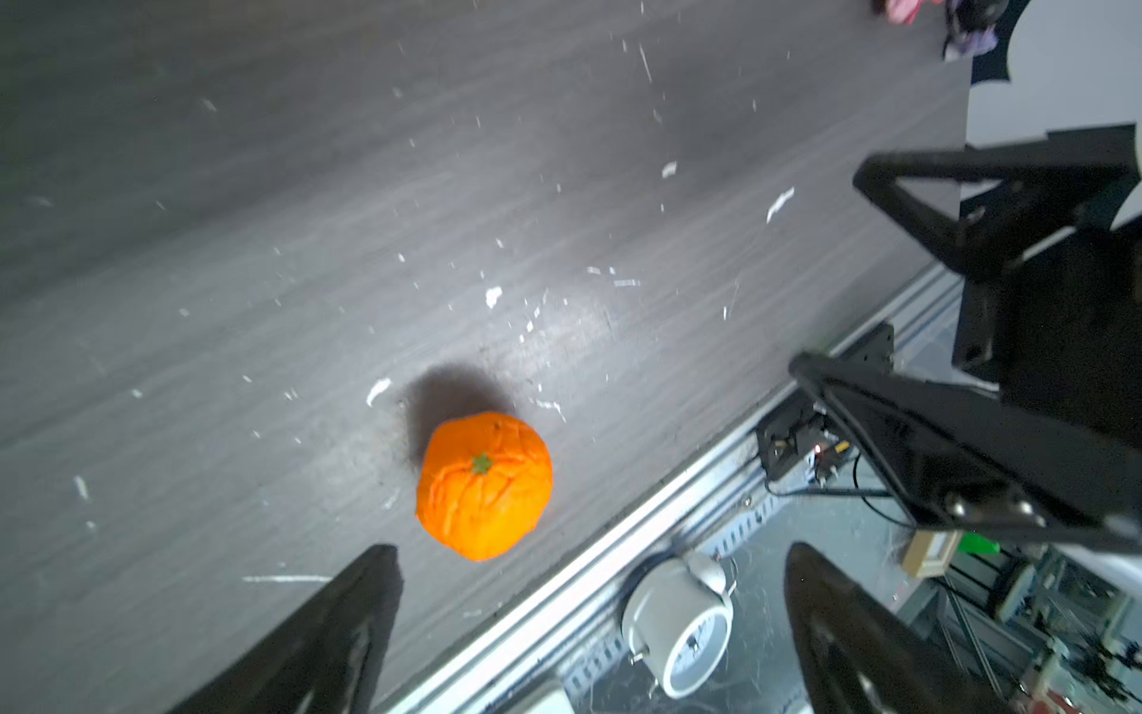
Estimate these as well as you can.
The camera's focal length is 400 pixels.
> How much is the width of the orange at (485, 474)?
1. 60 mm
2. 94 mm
1
